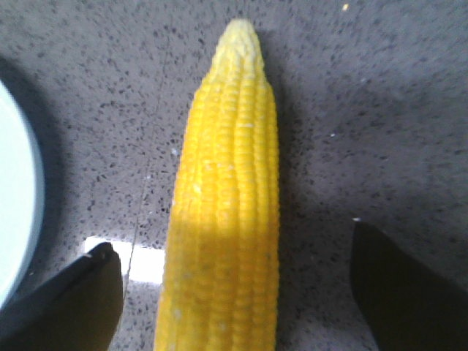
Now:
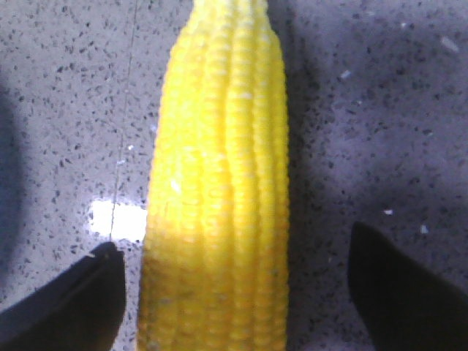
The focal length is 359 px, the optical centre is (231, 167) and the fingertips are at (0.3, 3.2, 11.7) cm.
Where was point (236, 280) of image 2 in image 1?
[240, 259]
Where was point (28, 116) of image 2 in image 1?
[73, 140]
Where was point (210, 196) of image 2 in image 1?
[223, 195]
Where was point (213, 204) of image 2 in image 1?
[224, 201]
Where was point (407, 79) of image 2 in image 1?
[367, 119]
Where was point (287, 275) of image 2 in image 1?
[278, 263]
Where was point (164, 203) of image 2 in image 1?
[188, 201]
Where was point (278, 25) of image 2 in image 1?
[271, 78]
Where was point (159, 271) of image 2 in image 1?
[183, 252]
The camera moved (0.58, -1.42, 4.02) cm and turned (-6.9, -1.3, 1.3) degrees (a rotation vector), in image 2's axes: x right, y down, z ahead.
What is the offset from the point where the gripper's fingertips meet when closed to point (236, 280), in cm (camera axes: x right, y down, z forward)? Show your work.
In image 1: (240, 259)
Lens distortion: small
Corrected for the turn = (240, 259) rotated by (6.9, 1.3, -1.3) degrees = (249, 214)
Disparity in y = 214 - 280 = -66 px
Pixels from centre = 214 - 167 = 47 px
Depth = (focal length · move down - pixels from centre · move ahead) / disparity = (359 · (-1.42) - 47 · 4.02) / (-66) = (-509.78 - 188.94) / (-66) = -698.72 / (-66) = 10.6 cm
Right of the camera = (x - centre x) · depth / focal length = (236 - 231) · 10.6 / 359 = 0.1 cm
Down from the camera = (y - centre y) · depth / focal length = (280 - 167) · 10.6 / 359 = 3.3 cm
From the fingertips = (right, down, depth) - fingertips = (0.1, 3.3, 10.6) - (0.3, 3.2, 11.7) = (-0.2, 0.1, -1.1) cm
Between the fingers? yes
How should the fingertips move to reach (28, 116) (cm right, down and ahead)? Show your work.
In image 1: (73, 140)
Lens distortion: small
Corrected for the turn = (73, 140) rotated by (6.9, 1.3, -1.3) degrees = (79, 100)
Disparity in x = 79 - 28 = 51 px
Pixels from centre = 79 - 231 = -152 px
Depth = (focal length · move right - pixels from centre · move ahead) / disparity = (359 · 0.58 - (-152) · 4.02) / 51 = (208.22 - (-611.04)) / 51 = 819.26 / 51 = 16.1 cm
Right of the camera = (x - centre x) · depth / focal length = (28 - 231) · 16.1 / 359 = -9.1 cm
Down from the camera = (y - centre y) · depth / focal length = (116 - 167) · 16.1 / 359 = -2.3 cm
From the fingertips = (right, down, depth) - fingertips = (-9.1, -2.3, 16.1) - (0.3, 3.2, 11.7) = (-9.4, -5.5, 4.4) cm
Between the fingers? no
